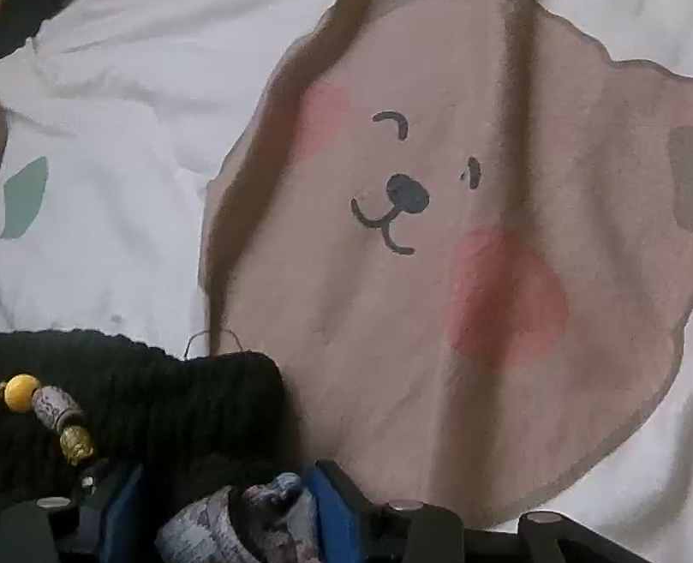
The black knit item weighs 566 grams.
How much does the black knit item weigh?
566 grams
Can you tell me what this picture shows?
A gripper is at a patterned piece of fabric beside a black ribbed knit item and some beads, on white fabric printed with a smiling, pink-cheeked brown animal face.
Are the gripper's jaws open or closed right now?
Partly open, around some fabric
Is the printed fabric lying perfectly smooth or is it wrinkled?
Wrinkled
From the spot at <669, 137>, how far is the black knit garment at <159, 404>? Tell me briefly.
Close to 0.156 m.
